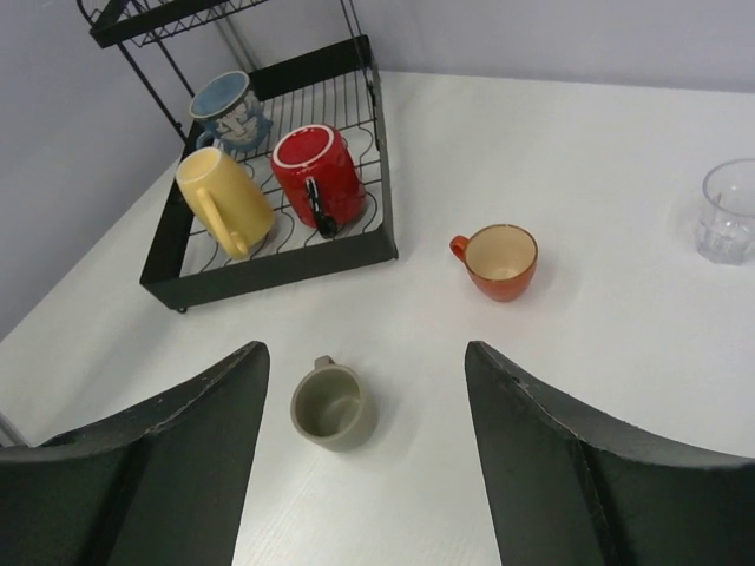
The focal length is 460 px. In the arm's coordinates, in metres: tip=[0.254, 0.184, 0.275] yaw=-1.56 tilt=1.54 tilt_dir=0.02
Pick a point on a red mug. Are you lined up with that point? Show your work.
Red mug: pixel (313, 165)
Going straight down, the gripper lands at: (470, 520)
Offset right in the picture ≈ -0.107 m
Offset up in the picture ≈ 0.314 m
Picture right, in the arm's axes = (cos(yaw), sin(yaw)) = (cos(-1.56), sin(-1.56)) = (0.011, -1.000)
Picture up, in the arm's axes = (-sin(yaw), cos(yaw)) = (1.000, 0.011)
Move = offset right × picture right + offset up × picture up = -0.107 × (0.011, -1.000) + 0.314 × (1.000, 0.011) = (0.313, 0.110) m
New position = tip + move = (0.254, 0.184) + (0.313, 0.110) = (0.567, 0.294) m
Distance to move = √(0.313² + 0.110²) = 0.332 m
Lined up (within 0.02 m)? 0.332 ≥ 0.02, so no
